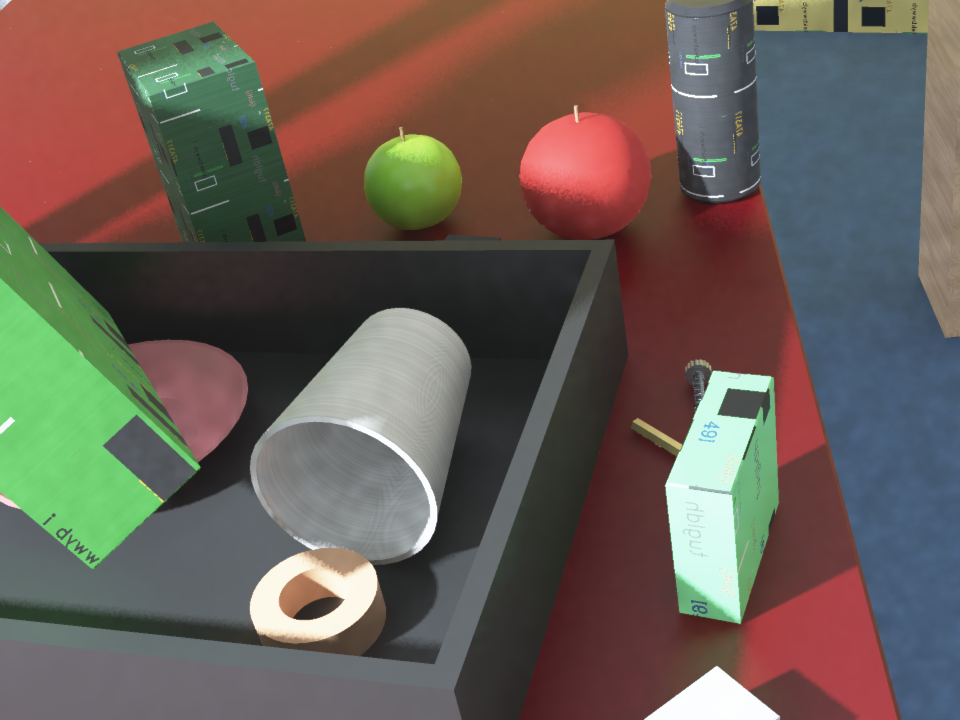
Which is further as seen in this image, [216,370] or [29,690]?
[216,370]

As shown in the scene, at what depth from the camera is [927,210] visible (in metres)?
2.041

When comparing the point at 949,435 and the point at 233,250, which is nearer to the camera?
the point at 233,250

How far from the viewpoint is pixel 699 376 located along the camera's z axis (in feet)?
2.161

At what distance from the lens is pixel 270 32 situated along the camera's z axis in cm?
124.9

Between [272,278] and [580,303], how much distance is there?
0.203m

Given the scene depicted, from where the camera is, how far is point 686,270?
2.502 feet

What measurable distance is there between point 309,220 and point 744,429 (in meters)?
0.467

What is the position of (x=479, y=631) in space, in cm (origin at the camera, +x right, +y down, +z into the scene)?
(0.0, 9.9, 45.6)

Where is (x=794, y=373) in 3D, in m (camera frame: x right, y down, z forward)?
(0.167, 0.007, 0.663)

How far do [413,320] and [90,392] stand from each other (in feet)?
0.613

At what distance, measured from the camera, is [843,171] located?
8.226 ft

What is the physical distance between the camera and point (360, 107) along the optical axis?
3.460 ft

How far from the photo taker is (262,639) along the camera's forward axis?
547 millimetres

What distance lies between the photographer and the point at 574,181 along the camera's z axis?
0.762 m

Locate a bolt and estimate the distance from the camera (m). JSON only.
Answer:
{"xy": [698, 378], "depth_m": 0.657}

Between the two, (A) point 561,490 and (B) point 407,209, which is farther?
(B) point 407,209

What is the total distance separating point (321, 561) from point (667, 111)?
0.516m
